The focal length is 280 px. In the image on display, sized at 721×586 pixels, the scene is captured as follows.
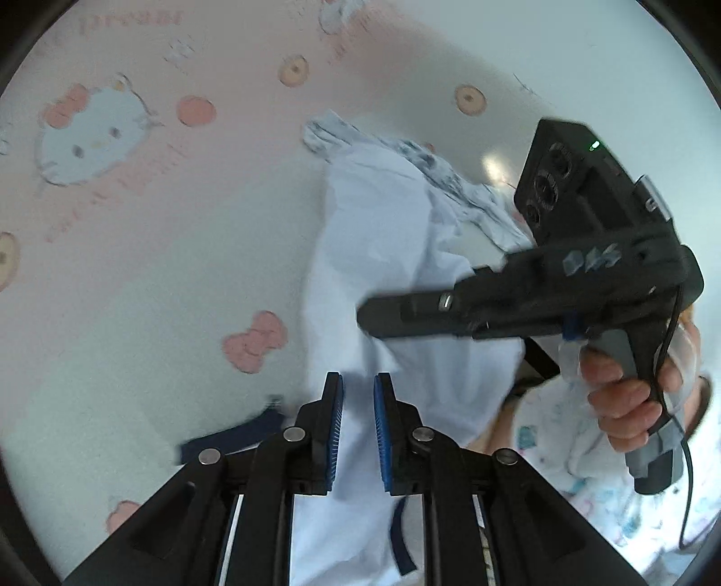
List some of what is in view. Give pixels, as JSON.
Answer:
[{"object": "pink cartoon-cat bedsheet", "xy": [134, 189]}, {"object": "patterned white cloth", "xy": [432, 162]}]

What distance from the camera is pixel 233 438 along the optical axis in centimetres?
17.9

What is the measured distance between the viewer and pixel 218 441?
0.173 meters

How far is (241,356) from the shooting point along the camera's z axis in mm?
208

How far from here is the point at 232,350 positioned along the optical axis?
207 millimetres
